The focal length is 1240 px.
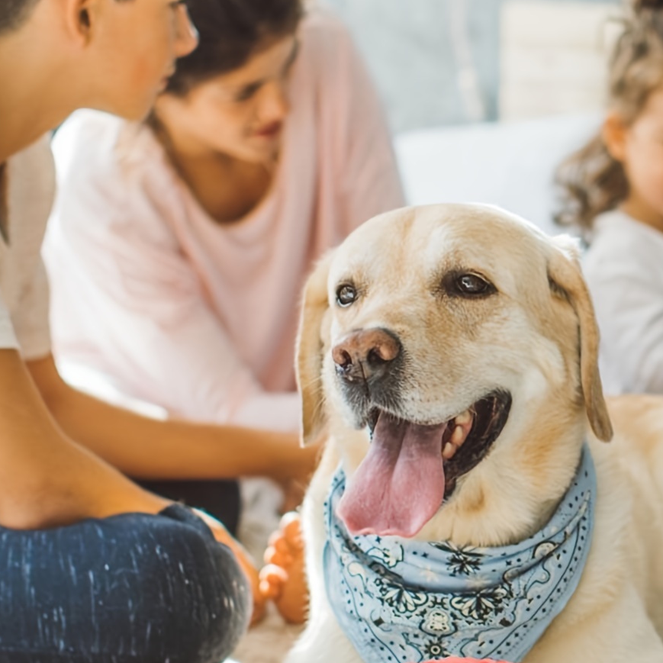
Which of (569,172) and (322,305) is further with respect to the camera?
(569,172)

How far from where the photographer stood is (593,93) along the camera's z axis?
13.4 feet

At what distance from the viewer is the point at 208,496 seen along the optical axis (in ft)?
8.17

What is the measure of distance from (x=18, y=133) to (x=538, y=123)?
1.94m

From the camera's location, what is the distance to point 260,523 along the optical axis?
2.56m

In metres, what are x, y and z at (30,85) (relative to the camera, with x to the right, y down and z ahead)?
(-0.46, -0.38, 1.94)

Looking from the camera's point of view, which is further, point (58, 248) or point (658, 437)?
point (58, 248)

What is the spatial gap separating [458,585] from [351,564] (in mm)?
137

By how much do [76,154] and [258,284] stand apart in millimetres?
485

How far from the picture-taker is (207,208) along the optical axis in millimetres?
2778

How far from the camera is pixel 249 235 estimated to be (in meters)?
2.75

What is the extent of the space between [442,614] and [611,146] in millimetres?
1660

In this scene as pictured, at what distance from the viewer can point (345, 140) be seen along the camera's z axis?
2.74 meters

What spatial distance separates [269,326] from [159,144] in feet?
1.54

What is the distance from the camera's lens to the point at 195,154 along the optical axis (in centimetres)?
277

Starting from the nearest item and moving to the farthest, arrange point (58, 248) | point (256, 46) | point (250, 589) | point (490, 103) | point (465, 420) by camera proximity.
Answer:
point (465, 420), point (250, 589), point (256, 46), point (58, 248), point (490, 103)

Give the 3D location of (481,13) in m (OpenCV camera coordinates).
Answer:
(0.53, -1.12, 4.38)

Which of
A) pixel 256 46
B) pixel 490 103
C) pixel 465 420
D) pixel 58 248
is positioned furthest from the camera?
pixel 490 103

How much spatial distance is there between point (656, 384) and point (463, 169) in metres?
1.15

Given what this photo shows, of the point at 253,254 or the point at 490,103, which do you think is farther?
the point at 490,103

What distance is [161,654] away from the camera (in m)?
1.65

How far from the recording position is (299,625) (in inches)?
86.2

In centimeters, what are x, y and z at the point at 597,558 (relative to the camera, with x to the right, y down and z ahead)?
(35, 30, 162)
